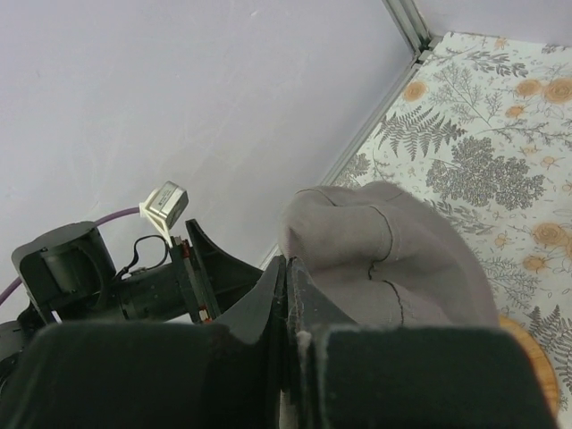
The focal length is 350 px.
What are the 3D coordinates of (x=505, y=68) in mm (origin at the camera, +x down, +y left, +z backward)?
(-227, -326, -522)

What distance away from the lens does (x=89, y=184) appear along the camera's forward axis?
1.640 feet

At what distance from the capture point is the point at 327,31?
0.571 m

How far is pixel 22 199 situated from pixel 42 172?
0.154ft

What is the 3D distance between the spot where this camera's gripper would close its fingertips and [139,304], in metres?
0.241

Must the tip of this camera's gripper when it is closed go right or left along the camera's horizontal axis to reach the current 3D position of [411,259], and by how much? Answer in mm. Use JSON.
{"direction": "right", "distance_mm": 66}

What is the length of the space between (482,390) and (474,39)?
69.1cm

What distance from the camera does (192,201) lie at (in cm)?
59.7

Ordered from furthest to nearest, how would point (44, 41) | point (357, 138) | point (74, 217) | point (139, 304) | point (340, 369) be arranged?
point (357, 138), point (74, 217), point (44, 41), point (139, 304), point (340, 369)

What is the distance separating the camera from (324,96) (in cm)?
63.2

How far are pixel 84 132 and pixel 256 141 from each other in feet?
0.850

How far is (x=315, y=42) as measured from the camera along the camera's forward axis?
22.47 inches

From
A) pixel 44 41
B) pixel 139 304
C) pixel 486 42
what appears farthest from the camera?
pixel 486 42

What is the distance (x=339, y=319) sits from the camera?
82mm

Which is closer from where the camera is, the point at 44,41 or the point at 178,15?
the point at 44,41

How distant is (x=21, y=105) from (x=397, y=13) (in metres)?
0.595

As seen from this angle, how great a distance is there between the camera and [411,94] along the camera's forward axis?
0.616 meters

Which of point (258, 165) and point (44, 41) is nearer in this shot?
point (44, 41)

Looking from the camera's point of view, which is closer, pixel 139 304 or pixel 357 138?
pixel 139 304

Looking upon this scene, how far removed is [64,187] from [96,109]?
0.119 meters

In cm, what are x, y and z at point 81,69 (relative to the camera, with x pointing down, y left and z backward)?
(-18.5, 25.7, -42.9)

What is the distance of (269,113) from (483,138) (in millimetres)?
333

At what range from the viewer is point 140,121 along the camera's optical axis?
494 mm

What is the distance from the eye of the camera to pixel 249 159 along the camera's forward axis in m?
0.615

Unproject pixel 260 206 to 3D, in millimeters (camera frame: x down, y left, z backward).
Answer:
(-23, 55, -678)

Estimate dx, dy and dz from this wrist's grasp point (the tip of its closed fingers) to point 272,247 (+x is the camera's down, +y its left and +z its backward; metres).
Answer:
(0.042, 0.036, -0.596)

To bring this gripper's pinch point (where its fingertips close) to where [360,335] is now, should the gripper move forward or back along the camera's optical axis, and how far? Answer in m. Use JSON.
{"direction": "back", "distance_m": 0.116}
